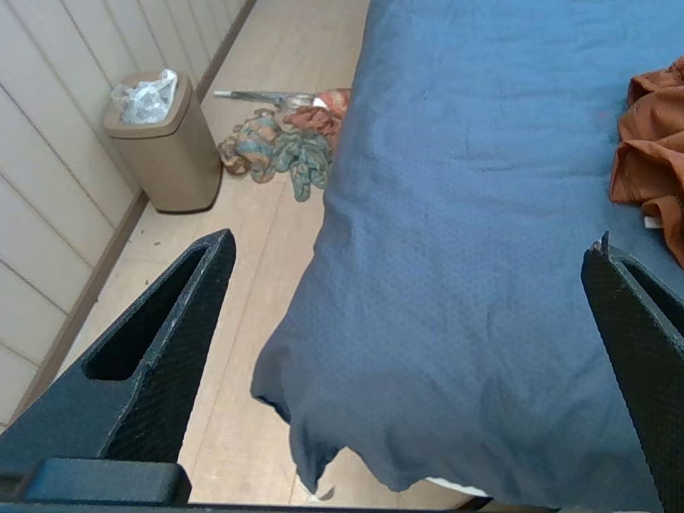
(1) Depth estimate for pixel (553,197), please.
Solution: 464 mm
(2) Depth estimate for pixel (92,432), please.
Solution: 70 mm
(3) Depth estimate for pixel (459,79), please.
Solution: 581 mm
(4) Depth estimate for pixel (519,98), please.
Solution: 552 mm
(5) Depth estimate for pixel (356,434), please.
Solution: 468 mm
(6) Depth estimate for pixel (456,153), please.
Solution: 510 mm
